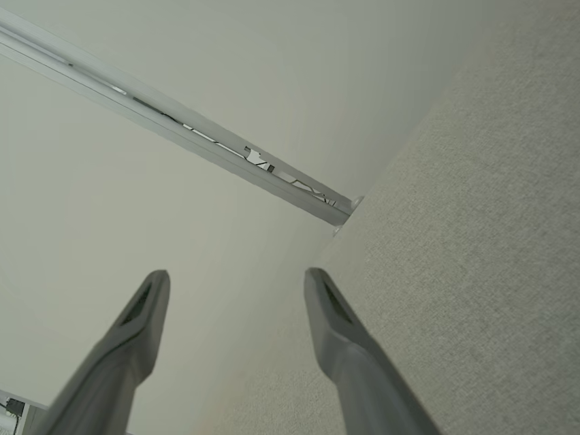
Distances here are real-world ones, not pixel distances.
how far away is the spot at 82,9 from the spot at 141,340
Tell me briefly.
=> Straight line: 709 millimetres.
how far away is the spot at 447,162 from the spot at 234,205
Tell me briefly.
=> Straight line: 481 millimetres.
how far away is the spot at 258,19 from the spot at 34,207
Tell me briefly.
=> Straight line: 612 millimetres.
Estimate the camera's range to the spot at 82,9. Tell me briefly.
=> Its depth is about 562 millimetres.
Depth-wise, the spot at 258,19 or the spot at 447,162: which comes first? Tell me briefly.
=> It's the spot at 447,162.
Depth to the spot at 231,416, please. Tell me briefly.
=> Roughly 442 millimetres.
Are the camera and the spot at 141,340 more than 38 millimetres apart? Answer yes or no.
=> Yes
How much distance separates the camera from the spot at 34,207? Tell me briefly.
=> About 680 millimetres.
